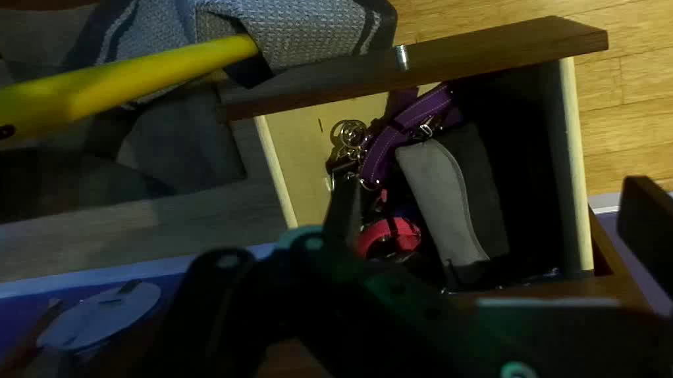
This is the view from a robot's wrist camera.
<question>What's the span of the grey pouch along its longest direction?
a) 10.9 cm
b) 17.0 cm</question>
<answer>b</answer>
<question>Judging by the image, how wide do you think the grey pouch is?
a) 9.1 cm
b) 5.3 cm
c) 15.6 cm
d) 26.9 cm</question>
<answer>a</answer>
<question>From the grey pouch at pixel column 443, row 163, how far is the purple strap at pixel column 434, row 102?
a) 4.0 cm
b) 7.8 cm</question>
<answer>b</answer>
